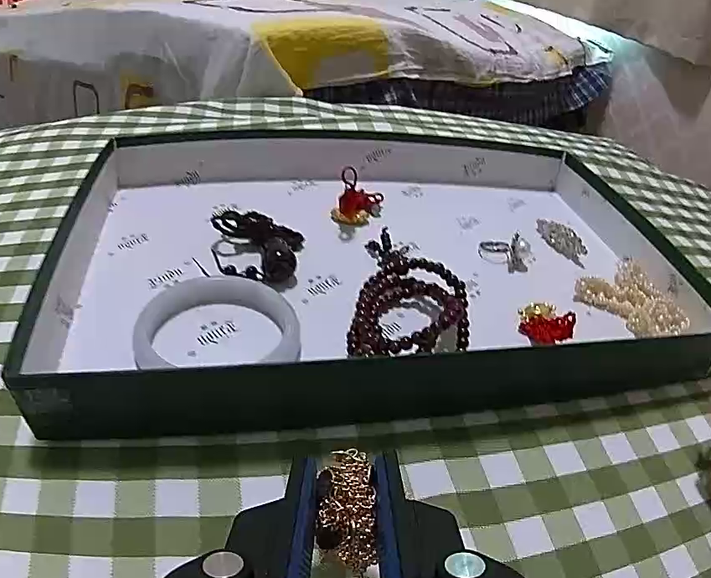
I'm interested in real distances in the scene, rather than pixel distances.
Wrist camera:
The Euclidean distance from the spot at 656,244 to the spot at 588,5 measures 151 cm.
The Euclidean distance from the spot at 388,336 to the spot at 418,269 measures 4 cm.
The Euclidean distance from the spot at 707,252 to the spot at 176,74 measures 62 cm.
